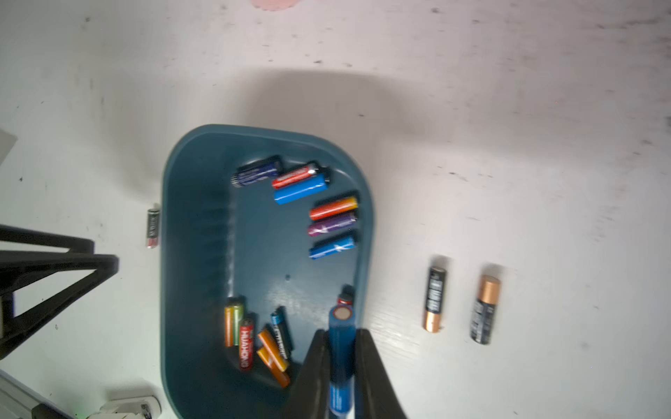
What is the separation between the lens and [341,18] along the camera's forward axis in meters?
0.19

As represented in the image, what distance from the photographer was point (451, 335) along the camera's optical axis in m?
0.20

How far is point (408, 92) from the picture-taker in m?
0.18

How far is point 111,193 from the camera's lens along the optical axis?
11.10 inches

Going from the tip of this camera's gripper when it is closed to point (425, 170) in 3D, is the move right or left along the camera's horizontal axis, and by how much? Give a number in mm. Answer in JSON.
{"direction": "right", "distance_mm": 71}

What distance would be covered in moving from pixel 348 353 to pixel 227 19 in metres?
0.27

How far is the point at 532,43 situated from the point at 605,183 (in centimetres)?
10.2

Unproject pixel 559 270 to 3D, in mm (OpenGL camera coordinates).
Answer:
(165, -43, -173)

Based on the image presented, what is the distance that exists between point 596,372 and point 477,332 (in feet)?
0.29

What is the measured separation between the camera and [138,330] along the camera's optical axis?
11.80 inches

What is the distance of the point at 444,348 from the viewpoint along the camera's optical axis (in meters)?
0.20

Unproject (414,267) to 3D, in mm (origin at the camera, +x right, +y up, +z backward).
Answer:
(67, -47, -200)

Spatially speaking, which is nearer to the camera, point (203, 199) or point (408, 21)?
point (408, 21)

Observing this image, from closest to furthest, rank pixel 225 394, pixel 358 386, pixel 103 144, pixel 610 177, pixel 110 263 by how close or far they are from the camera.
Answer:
pixel 358 386, pixel 610 177, pixel 110 263, pixel 225 394, pixel 103 144

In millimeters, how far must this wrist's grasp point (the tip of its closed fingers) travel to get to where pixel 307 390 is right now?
32

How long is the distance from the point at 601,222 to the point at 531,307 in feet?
0.24

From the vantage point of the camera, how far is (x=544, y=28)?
159mm

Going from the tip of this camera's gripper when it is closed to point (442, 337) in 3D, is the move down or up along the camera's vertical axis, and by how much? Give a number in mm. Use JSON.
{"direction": "down", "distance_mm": 52}

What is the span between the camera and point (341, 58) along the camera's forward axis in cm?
19.5

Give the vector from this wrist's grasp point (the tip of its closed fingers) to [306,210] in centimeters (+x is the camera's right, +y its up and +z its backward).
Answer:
(-2.7, 4.9, -12.1)

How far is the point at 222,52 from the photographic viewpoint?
222 millimetres

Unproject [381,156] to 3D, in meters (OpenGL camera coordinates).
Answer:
(0.038, 0.041, -0.196)

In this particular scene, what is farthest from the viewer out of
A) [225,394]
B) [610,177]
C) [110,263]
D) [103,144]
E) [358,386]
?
[103,144]

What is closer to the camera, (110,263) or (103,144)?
(110,263)

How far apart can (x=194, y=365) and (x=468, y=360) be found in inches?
9.77

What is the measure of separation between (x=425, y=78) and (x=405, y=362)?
8.85 inches

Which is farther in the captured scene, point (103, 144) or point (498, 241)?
point (103, 144)
